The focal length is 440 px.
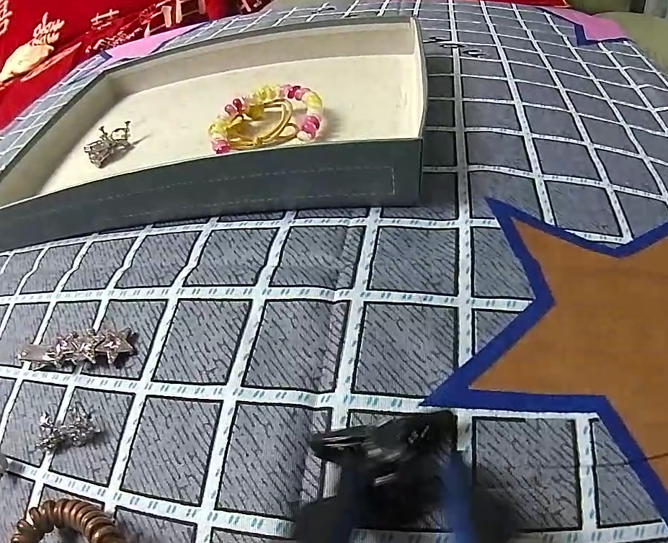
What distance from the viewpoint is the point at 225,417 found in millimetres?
141

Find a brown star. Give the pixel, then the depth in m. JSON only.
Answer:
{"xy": [613, 333], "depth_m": 0.141}

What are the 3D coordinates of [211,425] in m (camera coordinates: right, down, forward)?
(-0.043, 0.050, 0.140)

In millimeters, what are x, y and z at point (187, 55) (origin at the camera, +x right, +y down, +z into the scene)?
(-135, -198, 352)

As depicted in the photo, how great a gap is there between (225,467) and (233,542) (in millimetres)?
25

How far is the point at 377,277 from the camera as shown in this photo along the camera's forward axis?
173mm

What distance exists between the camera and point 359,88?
29.2 cm

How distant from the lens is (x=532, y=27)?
0.407 metres

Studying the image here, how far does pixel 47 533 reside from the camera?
4.42 inches

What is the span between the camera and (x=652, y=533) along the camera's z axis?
0.297 feet

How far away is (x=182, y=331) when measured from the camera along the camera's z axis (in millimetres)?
170

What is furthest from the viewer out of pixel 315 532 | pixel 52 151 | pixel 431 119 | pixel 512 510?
pixel 52 151

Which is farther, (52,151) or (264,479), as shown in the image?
(52,151)

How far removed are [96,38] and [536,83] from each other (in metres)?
1.303

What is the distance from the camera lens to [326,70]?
0.323 meters

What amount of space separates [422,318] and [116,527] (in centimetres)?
12.6

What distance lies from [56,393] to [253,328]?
95 millimetres
